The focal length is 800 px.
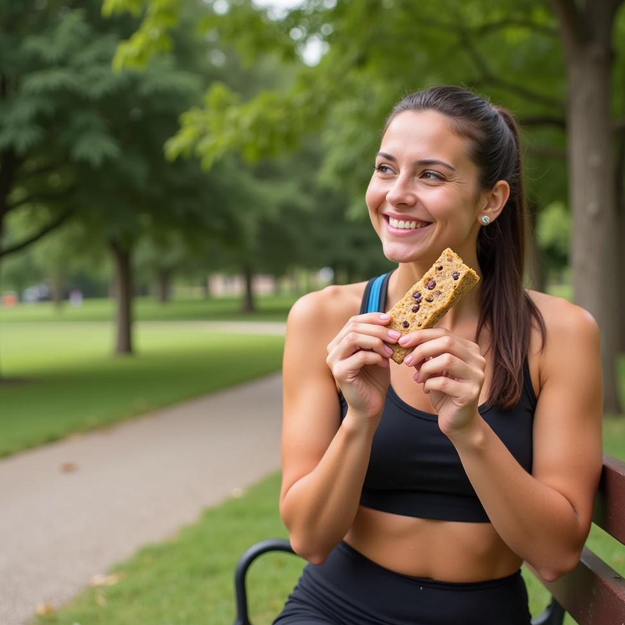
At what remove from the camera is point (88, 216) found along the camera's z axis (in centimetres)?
1424

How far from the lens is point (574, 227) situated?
26.1 feet

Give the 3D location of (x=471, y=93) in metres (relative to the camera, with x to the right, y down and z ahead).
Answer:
(0.44, -0.61, 2.24)

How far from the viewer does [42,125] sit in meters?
11.4

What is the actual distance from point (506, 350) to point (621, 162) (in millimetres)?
13612

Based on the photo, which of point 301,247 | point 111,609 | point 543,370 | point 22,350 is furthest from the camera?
point 301,247

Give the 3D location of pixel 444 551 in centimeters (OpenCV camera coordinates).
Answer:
(34, 61, 205)

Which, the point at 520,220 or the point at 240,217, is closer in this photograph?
the point at 520,220

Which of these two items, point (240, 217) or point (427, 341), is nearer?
point (427, 341)

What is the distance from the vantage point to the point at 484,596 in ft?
6.75

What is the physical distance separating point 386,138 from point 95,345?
2186 cm

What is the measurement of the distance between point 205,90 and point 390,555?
16.3 meters

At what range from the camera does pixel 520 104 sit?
41.8ft

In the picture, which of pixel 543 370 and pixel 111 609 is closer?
pixel 543 370

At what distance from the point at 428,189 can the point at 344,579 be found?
3.48 ft

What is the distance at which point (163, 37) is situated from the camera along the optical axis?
27.4 ft

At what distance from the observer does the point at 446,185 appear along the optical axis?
2.08m

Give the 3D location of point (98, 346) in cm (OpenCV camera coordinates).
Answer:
(-598, 96, 2252)

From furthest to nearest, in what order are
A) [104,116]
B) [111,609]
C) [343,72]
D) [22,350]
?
[22,350], [104,116], [343,72], [111,609]

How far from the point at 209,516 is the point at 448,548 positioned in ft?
13.3

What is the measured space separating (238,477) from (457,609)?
17.3 feet

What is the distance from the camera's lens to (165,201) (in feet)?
44.4

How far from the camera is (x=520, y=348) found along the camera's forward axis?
2.15 m
